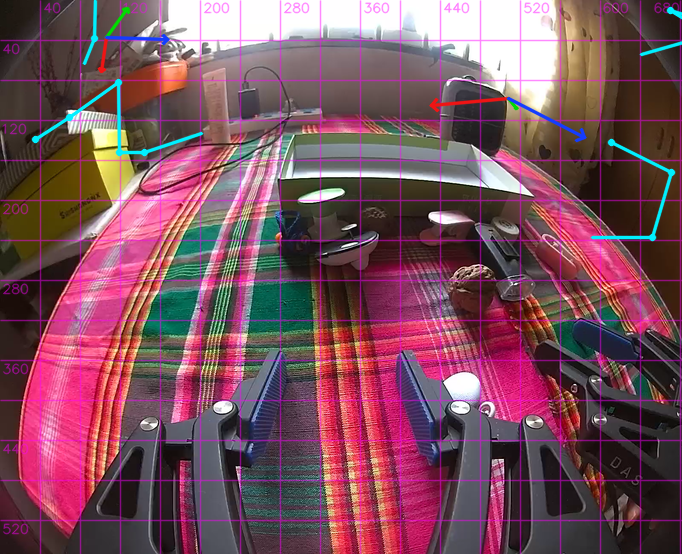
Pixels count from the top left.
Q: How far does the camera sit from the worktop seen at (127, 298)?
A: about 15.1 centimeters
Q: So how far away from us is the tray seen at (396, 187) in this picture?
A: about 19.1 centimeters
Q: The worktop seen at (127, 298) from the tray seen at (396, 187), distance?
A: about 22.6 centimeters
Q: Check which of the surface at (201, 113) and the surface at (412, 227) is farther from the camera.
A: the surface at (201, 113)
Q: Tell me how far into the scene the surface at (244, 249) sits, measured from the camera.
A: about 18.5 centimeters
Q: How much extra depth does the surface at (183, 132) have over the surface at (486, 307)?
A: about 36.7 centimeters
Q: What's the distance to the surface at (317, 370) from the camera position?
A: about 12.4 centimeters
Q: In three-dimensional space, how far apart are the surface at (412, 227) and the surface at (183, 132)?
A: about 66.6 centimeters
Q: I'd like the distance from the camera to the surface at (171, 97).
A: about 38.1 centimeters
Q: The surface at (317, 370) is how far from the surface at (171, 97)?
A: about 65.7 centimeters
